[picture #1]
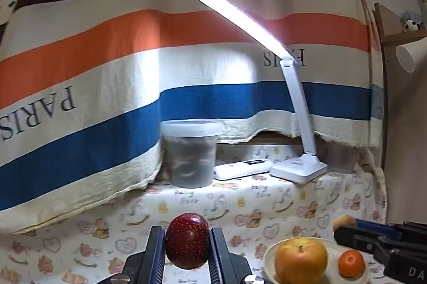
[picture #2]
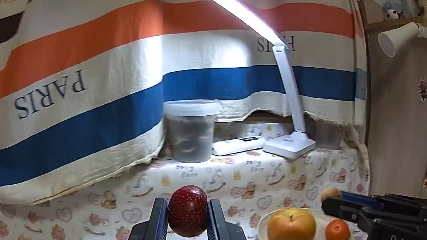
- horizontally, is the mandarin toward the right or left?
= right
